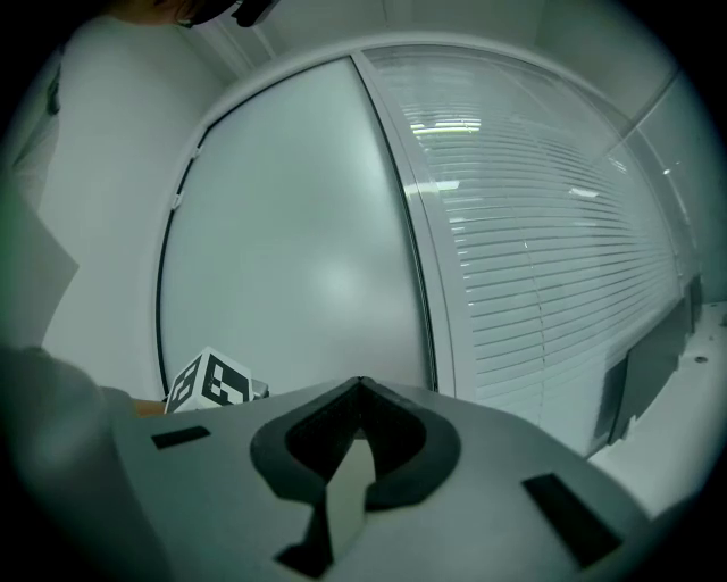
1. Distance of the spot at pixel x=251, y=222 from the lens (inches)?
14.0 inches from the camera.
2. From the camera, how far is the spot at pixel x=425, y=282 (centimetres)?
24.1 centimetres or so.
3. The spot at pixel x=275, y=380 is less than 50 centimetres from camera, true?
Yes
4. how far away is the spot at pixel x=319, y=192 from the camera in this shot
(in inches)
Maybe 12.9 inches.
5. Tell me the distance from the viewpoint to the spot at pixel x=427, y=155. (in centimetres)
26.9 centimetres, roughly.
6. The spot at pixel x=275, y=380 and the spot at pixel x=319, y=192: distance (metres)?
approx 0.395 metres
